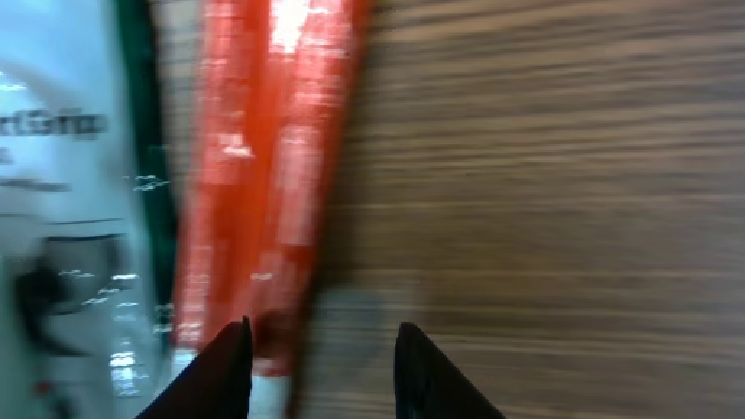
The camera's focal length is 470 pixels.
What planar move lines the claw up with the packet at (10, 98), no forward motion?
left: 6.7 cm, up: 4.4 cm
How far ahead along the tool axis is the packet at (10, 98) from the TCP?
roughly 2.5 cm
